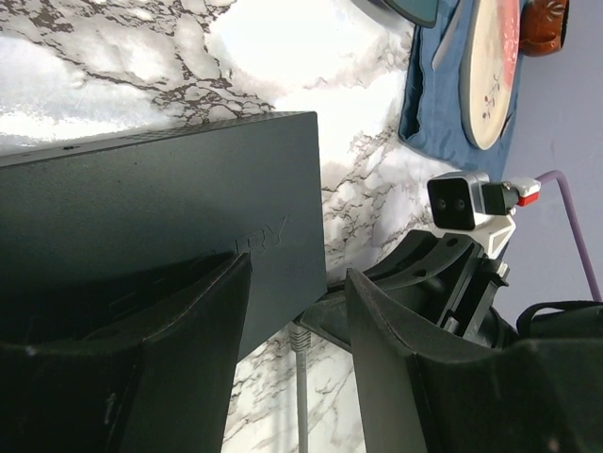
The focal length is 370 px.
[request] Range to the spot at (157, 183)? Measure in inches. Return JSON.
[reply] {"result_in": 4.6}
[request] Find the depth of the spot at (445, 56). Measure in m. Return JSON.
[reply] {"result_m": 0.328}
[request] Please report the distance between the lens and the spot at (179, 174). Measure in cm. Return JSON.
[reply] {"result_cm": 12.1}
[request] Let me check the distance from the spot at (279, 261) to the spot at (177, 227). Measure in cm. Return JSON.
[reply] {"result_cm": 5.8}
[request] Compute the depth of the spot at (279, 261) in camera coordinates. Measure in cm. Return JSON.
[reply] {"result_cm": 17.1}
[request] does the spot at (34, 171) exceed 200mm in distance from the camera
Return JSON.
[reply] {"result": false}
